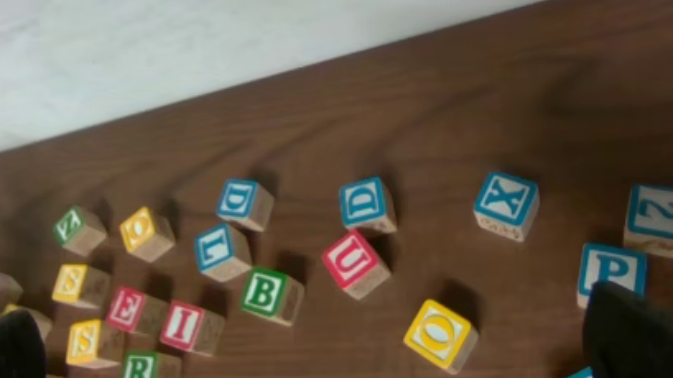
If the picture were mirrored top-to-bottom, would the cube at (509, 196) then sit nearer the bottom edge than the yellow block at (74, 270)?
yes
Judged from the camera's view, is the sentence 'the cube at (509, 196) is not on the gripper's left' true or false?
true
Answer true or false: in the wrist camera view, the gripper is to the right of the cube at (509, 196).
false
